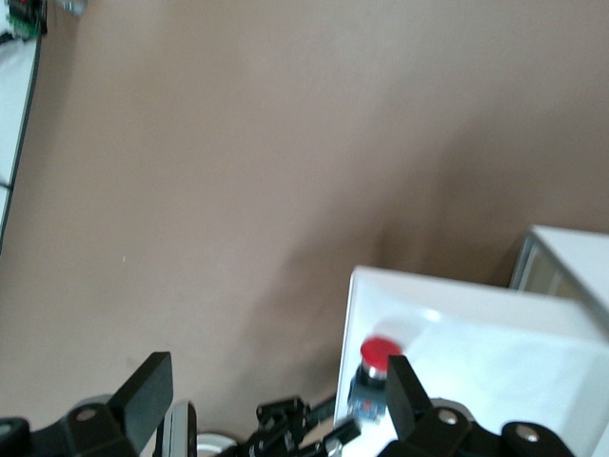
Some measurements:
Query: how far is the hand from the red-capped button at the finger tips
Result: Approx. 18.8 centimetres
